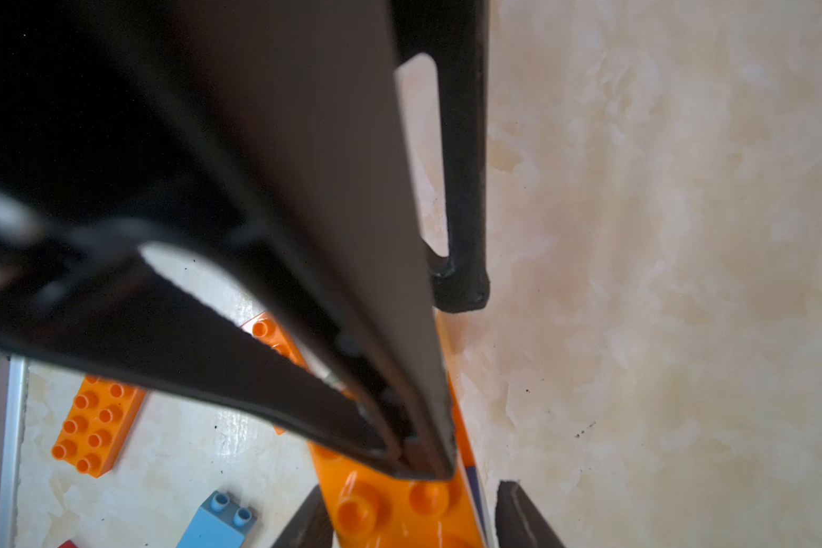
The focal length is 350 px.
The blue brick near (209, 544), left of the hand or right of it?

left

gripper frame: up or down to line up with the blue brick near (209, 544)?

down

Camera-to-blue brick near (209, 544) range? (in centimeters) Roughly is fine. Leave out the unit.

21

